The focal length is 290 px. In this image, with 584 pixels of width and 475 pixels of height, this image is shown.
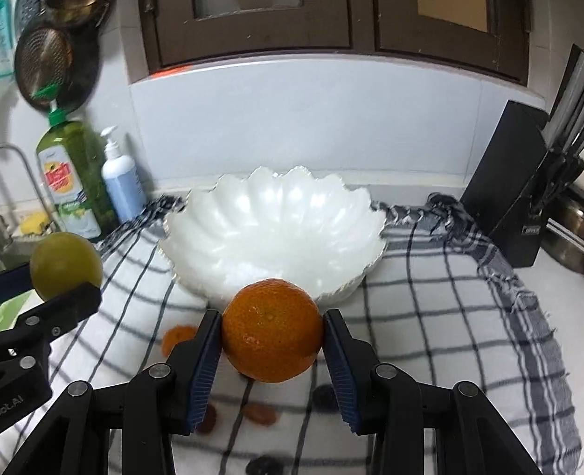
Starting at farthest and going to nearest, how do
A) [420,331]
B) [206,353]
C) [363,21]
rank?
[363,21] → [420,331] → [206,353]

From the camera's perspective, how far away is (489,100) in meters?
0.378

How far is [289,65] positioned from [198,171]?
24.2 centimetres

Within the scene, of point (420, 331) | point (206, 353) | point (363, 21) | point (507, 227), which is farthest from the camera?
point (363, 21)

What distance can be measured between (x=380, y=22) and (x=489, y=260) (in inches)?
16.60

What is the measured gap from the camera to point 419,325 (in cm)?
29.6

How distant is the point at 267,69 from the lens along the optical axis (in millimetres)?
379

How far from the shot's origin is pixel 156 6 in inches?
13.59

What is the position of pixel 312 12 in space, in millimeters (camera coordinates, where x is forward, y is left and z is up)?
(372, -42, 373)

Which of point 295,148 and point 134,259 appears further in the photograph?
point 295,148

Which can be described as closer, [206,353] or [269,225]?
[206,353]

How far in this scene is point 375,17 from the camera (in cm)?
37.1

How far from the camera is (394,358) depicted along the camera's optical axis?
26.6cm

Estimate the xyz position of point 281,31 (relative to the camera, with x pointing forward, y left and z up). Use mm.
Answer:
(394, 11, 346)

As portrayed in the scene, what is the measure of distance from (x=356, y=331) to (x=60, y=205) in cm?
50.6

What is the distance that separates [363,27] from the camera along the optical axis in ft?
1.256

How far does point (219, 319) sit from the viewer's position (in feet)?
0.371

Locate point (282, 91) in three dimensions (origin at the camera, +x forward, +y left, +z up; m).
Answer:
(0.400, 0.012, 0.223)

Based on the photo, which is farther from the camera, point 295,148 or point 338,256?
point 295,148

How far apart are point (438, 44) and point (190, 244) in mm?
545

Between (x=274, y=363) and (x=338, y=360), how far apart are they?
0.025 m

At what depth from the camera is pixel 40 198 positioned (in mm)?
397

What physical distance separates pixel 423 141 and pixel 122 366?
0.548 meters
